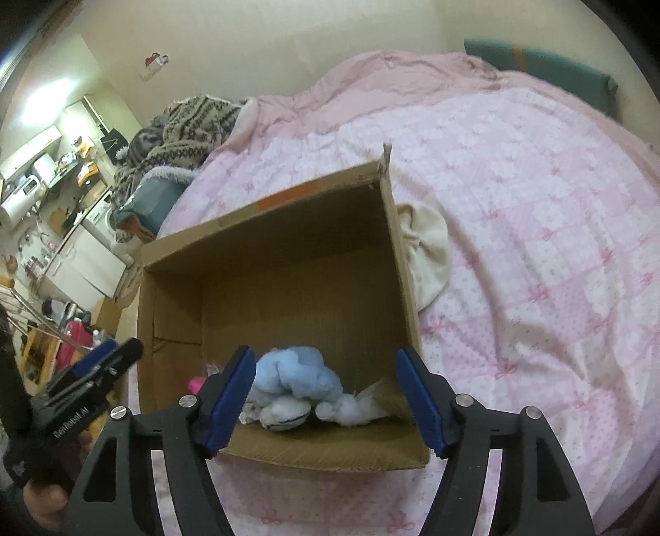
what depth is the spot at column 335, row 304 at 26 cm
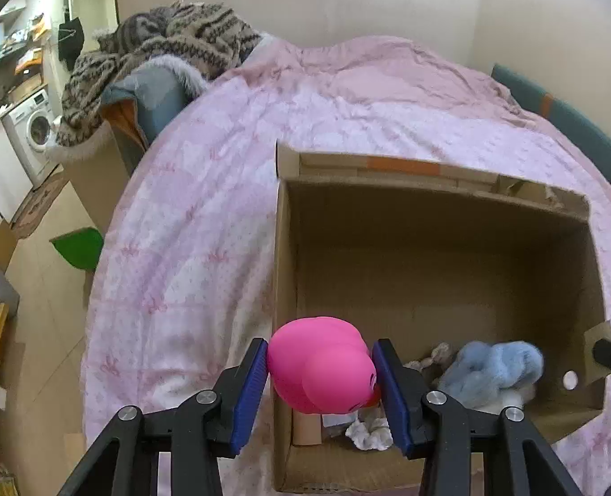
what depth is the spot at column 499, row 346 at 16 cm
